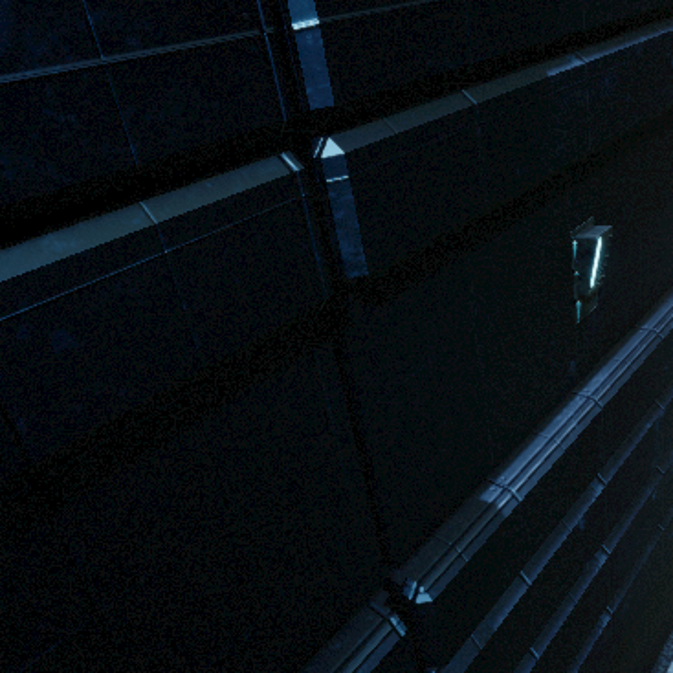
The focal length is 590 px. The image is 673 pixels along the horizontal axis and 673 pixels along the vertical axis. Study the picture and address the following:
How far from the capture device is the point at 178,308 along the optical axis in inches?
97.6

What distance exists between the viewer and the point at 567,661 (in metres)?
6.35

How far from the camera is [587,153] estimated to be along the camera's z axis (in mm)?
4713

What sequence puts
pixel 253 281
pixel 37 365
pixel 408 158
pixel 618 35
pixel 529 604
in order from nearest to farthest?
pixel 37 365 < pixel 253 281 < pixel 408 158 < pixel 618 35 < pixel 529 604

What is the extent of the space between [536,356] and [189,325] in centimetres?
354

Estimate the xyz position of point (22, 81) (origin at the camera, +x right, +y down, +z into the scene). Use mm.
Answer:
(-1062, -867, 1890)

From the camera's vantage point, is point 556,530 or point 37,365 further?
point 556,530

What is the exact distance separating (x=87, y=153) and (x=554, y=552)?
5299mm

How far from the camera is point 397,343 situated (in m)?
3.84

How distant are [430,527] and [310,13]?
357 cm

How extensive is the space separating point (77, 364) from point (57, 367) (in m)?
0.07

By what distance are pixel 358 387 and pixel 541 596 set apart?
10.8 ft

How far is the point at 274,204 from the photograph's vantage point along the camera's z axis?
2695mm

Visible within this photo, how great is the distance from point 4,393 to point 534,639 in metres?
5.31

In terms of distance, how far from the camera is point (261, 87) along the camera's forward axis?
8.24ft

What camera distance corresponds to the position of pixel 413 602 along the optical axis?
4.37 m

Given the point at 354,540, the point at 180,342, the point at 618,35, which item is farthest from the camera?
the point at 618,35

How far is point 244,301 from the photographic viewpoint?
2702 millimetres

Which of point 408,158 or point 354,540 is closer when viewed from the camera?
point 408,158

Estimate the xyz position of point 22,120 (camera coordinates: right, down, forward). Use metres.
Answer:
(-1.07, -0.74, 1.92)

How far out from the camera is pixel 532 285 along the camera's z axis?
4886 millimetres

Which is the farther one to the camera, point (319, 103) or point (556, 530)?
point (556, 530)

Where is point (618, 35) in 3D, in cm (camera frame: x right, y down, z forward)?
(247, -265, 496)
